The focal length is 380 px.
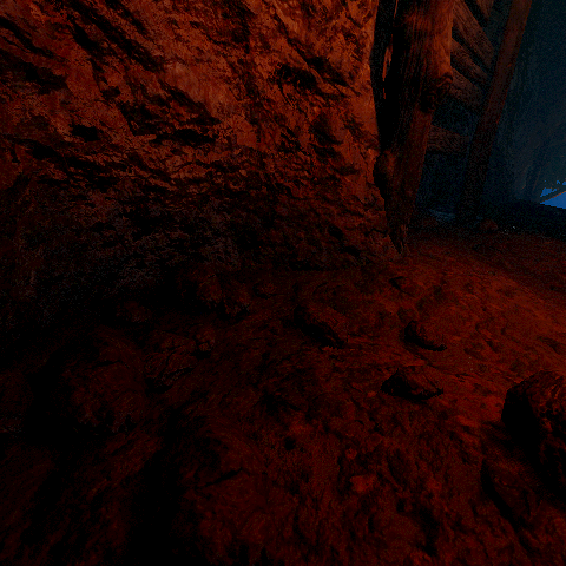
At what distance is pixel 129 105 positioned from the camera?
165cm

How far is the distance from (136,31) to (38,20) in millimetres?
358

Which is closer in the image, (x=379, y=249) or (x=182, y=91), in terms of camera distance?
(x=182, y=91)

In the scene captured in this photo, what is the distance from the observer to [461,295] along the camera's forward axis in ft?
6.83

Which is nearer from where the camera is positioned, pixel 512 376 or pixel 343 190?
pixel 512 376

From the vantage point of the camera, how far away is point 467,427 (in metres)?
1.04

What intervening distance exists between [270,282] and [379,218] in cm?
87

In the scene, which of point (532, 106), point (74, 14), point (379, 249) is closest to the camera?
point (74, 14)

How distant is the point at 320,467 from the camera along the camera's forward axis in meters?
0.91

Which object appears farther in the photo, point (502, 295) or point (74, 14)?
point (502, 295)

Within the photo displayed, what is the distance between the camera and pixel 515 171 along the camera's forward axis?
1085cm

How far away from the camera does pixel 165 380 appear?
1.21 meters

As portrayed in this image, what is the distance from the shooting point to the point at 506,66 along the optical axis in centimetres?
392

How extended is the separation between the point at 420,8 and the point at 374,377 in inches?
81.9

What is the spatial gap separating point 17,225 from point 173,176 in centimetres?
73

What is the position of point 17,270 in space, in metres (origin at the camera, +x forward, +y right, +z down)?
(1.38, -0.90, -0.05)

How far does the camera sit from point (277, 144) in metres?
2.19

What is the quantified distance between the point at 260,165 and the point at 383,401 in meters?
1.56

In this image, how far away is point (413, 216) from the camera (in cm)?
427

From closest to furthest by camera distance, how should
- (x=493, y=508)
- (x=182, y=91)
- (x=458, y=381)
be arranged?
1. (x=493, y=508)
2. (x=458, y=381)
3. (x=182, y=91)

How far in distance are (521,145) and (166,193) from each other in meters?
11.6

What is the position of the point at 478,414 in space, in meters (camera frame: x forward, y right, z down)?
(1.10, 0.58, 0.39)

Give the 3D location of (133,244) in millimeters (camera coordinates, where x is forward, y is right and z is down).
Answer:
(1864, -701, -190)
